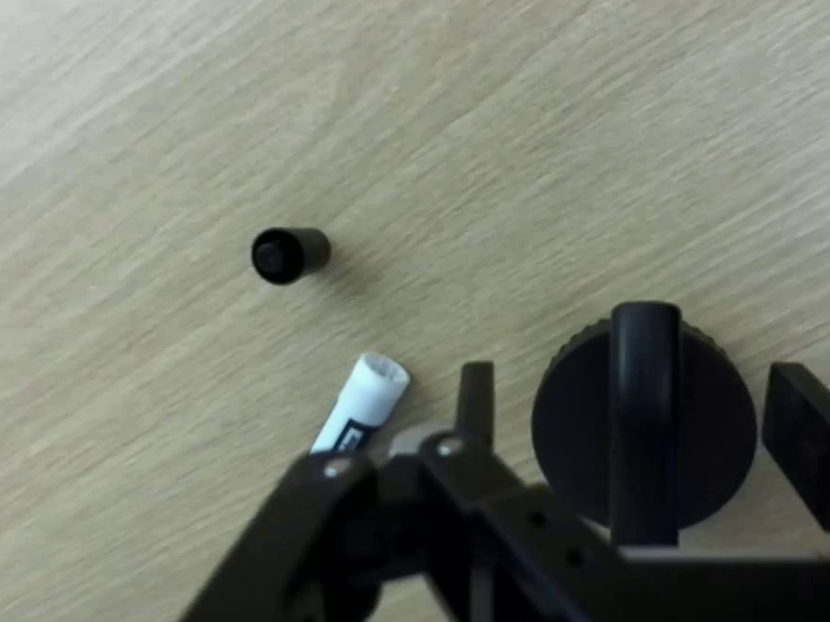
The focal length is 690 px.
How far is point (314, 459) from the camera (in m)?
0.12
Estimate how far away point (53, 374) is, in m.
0.27
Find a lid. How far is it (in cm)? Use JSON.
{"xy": [644, 425], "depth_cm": 17.5}
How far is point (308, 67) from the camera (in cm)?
23.3
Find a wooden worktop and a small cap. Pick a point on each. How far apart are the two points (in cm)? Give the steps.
Wooden worktop: pixel (479, 141), depth ≈ 22.8 cm
Small cap: pixel (290, 255), depth ≈ 21.8 cm
Offset in the image plane ≈ 7.1 cm
Depth offset = 22.8 − 21.8 = 1.0 cm
Straight-line distance = √(offset in the image plane² + depth offset²) = √(7.1² + 1.0²) = 7.2 cm
